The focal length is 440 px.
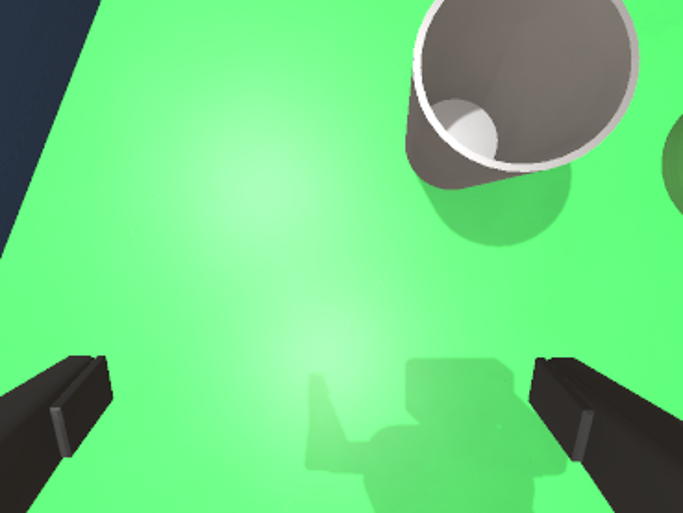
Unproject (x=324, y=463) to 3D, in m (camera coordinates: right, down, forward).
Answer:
(-0.011, 0.133, 0.277)

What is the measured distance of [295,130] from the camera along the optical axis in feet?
0.927

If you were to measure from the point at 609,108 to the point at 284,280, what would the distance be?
188 mm

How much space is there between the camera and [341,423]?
27.7cm

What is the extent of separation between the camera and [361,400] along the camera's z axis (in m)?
0.278

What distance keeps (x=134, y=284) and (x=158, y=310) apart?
2.4cm

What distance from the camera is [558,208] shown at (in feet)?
0.924

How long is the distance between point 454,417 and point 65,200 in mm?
291

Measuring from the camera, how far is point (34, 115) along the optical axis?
58.2 centimetres

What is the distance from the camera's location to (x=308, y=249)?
0.280 m

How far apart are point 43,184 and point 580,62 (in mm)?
317

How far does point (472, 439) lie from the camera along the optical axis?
27.7 cm

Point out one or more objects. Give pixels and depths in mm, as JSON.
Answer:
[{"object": "cup", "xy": [517, 71], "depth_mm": 235}]

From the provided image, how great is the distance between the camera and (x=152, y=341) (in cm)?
27.8

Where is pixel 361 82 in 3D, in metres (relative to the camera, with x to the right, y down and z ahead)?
(0.012, -0.111, 0.283)
